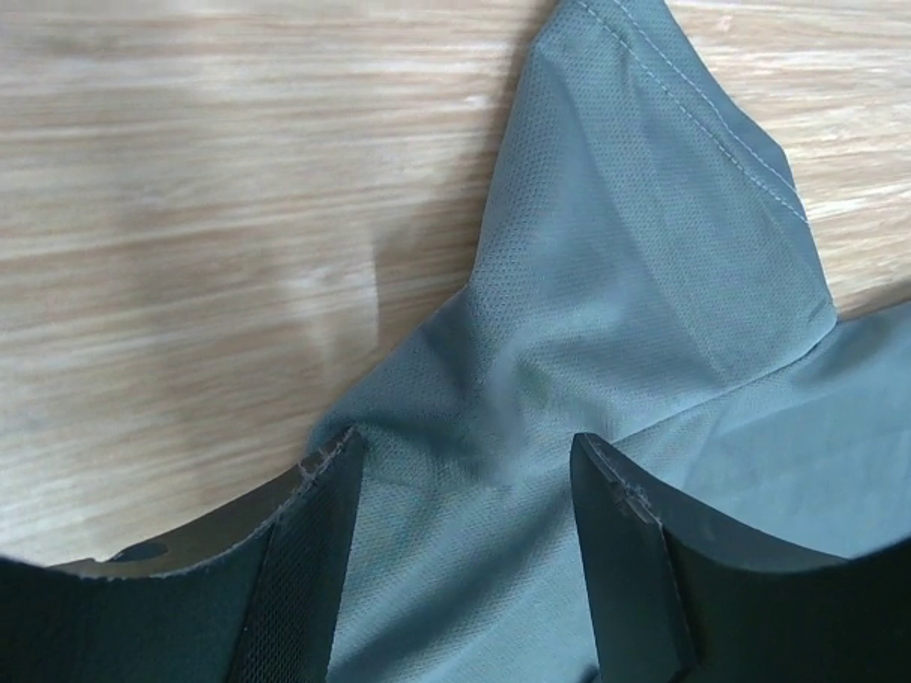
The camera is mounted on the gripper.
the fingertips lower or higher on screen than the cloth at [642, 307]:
lower
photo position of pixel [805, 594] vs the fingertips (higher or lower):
lower
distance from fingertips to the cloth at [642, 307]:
7.7 centimeters
